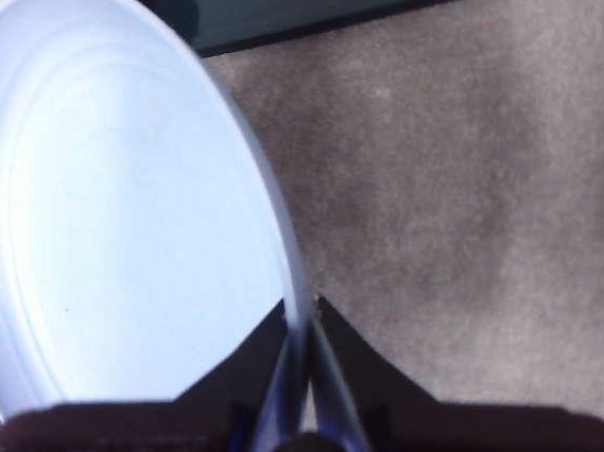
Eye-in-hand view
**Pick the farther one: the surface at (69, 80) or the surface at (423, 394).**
The surface at (69, 80) sits farther back.

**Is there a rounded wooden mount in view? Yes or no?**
No

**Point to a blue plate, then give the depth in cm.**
(115, 198), 20 cm

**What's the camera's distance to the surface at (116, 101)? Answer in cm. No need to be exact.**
About 18 cm.

